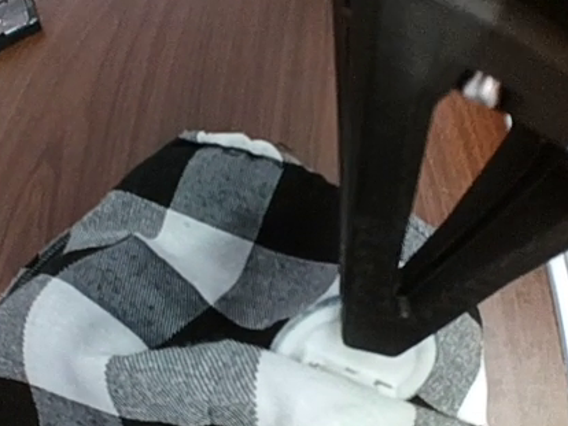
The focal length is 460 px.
What's the camera depth reading for the point at (200, 156) in mm? Format: JSON
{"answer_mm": 200}
Work out how far the point at (449, 230) is from the point at (159, 11). Use mm. Format: JSON
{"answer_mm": 308}
i need the depth for the point at (361, 128)
Use mm. Format: JSON
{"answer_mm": 63}
Tell me the distance from the viewpoint to the point at (159, 11). Use mm. Format: JSON
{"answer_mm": 326}
When you look at this photo, can you tell me which of the two, the point at (393, 228) or the point at (449, 230), is positioned farther away from the camera that took it? Format: JSON
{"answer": "point at (449, 230)"}
